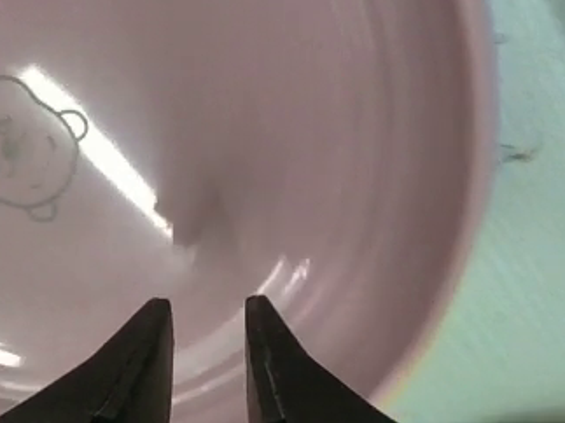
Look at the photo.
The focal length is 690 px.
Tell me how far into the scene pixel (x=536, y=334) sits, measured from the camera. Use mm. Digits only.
181

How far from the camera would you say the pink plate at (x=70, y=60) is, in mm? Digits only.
139

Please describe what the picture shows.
The picture shows two dark gripper fingers over a glossy pink dish with a line drawing of a rounded-eared face, resting on a pale green surface.

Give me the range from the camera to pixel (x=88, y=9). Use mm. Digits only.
135

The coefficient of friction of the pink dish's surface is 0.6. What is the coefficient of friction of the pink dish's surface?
It is 0.6.

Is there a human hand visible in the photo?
No, there is not.

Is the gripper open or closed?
It is partly open.

